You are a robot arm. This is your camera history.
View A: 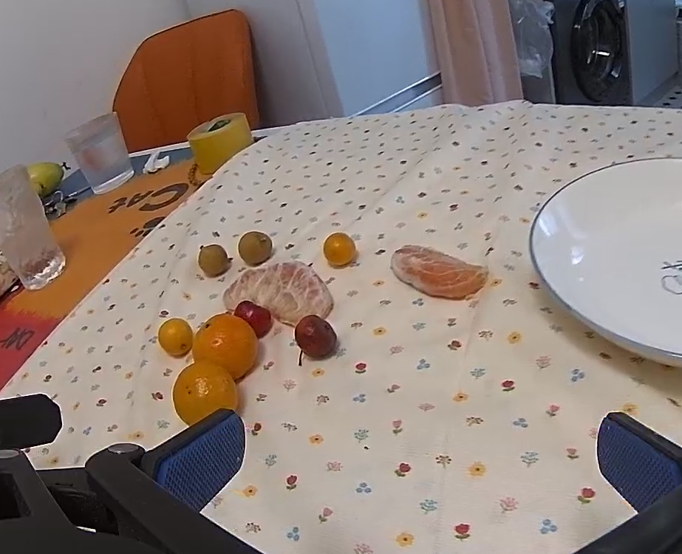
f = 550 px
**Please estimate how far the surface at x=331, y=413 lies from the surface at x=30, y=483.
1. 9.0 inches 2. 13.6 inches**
1

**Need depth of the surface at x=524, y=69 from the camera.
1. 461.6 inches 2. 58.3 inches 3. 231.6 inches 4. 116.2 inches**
2

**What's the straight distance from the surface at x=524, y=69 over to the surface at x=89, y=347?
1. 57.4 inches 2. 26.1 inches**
1

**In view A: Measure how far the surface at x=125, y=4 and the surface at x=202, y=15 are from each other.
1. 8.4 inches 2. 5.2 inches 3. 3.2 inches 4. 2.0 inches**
1

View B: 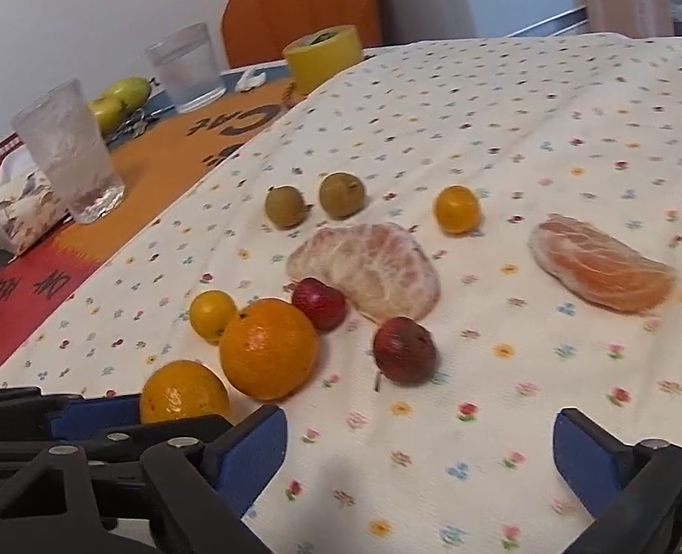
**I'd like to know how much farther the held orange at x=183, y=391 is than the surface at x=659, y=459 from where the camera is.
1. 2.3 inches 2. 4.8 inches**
2

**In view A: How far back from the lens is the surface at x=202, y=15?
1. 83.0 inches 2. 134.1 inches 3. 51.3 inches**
3

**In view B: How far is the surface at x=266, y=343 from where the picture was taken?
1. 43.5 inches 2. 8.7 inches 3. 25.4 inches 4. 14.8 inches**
2

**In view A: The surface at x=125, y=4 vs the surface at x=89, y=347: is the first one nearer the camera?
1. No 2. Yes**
1

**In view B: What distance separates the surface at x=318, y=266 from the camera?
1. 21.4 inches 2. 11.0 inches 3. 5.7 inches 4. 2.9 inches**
2

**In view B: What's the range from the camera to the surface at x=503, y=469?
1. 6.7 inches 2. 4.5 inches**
1

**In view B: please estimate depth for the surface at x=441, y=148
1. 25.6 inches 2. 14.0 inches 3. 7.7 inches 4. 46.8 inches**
2

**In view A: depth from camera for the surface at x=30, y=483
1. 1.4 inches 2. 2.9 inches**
2

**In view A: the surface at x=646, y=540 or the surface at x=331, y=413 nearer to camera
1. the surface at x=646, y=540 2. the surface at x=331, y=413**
1

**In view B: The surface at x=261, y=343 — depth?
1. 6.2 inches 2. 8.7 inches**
2

